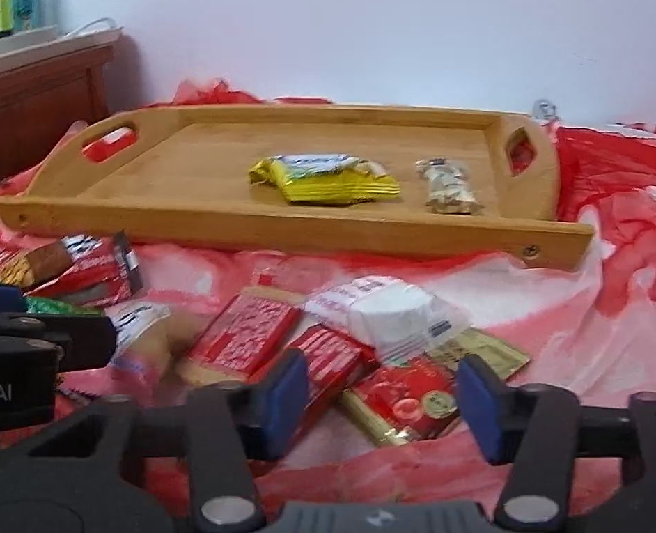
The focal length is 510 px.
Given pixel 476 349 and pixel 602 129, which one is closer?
pixel 476 349

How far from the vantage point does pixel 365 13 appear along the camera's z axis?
661 mm

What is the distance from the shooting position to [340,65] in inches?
27.79

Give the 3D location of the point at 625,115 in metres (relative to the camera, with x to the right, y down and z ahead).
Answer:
(0.428, -0.217, 0.642)

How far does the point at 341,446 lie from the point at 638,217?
0.251m

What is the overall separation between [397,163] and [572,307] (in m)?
0.199

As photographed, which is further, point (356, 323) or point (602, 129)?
point (602, 129)

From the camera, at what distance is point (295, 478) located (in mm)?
165

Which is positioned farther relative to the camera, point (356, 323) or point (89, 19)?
point (89, 19)

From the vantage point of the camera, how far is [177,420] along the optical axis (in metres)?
0.087

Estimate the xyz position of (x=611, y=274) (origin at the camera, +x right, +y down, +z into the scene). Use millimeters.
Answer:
(144, 5, 237)

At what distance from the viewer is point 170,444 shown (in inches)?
3.34

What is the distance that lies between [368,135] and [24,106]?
17.05 inches

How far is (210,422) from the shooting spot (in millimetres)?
84

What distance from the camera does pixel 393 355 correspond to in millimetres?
195

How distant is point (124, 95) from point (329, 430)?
784 mm

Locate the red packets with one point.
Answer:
[317, 359]

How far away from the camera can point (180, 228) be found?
0.286 metres
